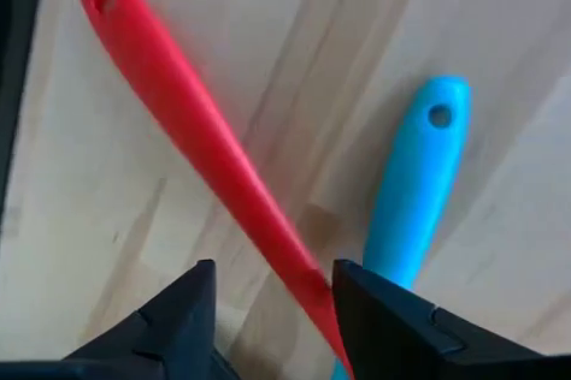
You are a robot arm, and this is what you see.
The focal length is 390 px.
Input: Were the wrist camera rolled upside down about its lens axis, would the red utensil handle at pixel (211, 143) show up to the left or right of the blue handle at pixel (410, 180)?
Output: right
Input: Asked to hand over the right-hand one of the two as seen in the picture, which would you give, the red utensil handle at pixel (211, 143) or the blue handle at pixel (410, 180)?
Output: the blue handle
